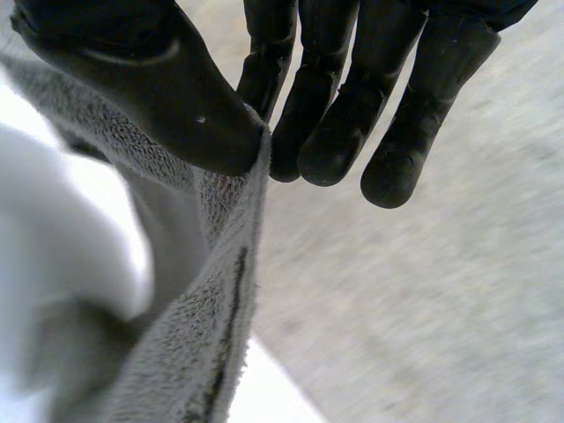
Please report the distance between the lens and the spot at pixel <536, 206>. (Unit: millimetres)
~527 mm
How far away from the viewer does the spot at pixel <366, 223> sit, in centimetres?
~60.6 cm
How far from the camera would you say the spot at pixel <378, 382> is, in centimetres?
~56.8 cm
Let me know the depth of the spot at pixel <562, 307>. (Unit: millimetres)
~501 mm
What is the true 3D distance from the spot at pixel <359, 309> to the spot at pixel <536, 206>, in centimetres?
~31.8 cm
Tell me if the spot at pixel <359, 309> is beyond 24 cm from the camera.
Yes
